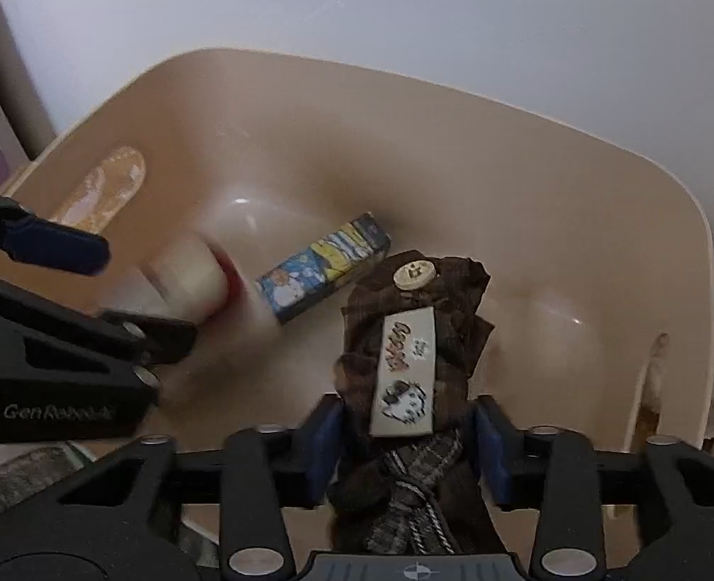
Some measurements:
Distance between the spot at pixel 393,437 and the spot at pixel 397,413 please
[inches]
0.2 inches
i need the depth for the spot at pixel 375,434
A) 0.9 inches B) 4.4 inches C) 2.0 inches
B) 4.4 inches
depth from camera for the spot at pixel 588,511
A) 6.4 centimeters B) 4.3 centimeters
A) 6.4 centimeters
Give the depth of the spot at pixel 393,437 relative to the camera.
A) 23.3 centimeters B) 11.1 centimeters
B) 11.1 centimeters
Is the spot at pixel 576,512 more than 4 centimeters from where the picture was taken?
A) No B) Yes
B) Yes
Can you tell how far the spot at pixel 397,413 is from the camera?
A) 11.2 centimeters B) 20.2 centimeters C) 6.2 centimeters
A) 11.2 centimeters
